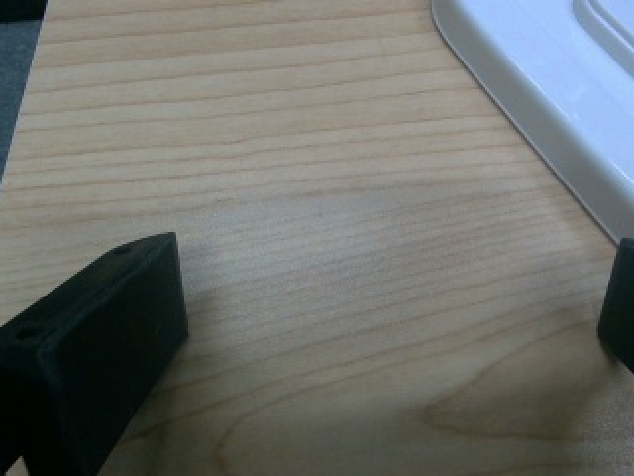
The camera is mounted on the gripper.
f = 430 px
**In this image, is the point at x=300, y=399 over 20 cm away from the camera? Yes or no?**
No.

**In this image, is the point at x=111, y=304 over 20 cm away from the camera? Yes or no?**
No.

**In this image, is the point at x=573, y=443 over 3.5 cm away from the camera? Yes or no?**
Yes.

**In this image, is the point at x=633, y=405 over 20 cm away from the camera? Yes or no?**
No.

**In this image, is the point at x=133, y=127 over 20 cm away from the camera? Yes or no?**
No.

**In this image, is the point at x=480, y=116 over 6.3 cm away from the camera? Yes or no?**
Yes.

